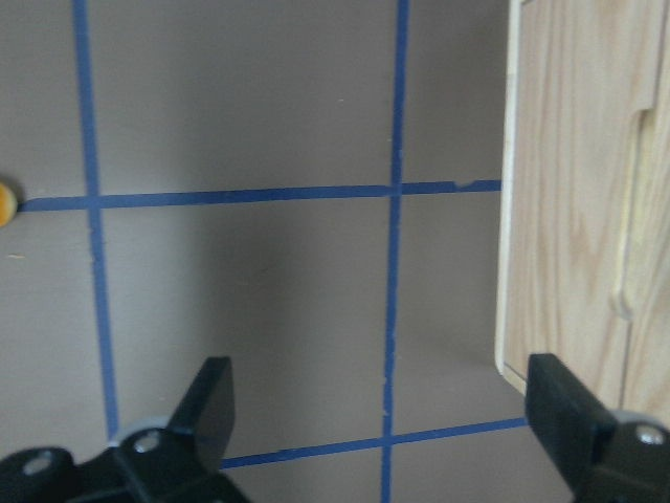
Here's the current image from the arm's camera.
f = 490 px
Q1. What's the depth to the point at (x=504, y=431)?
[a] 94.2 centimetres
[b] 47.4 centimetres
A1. b

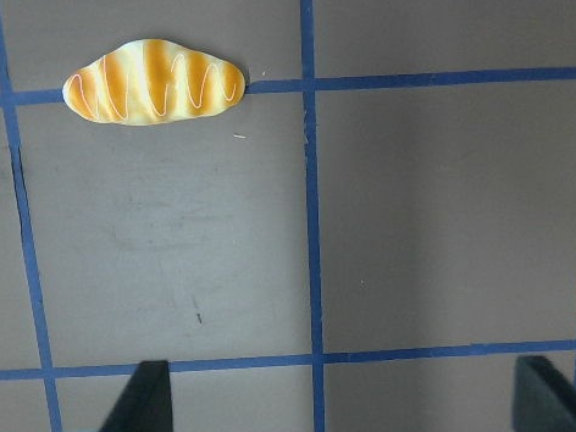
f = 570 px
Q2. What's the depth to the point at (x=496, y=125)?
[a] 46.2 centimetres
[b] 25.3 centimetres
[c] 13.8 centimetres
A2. a

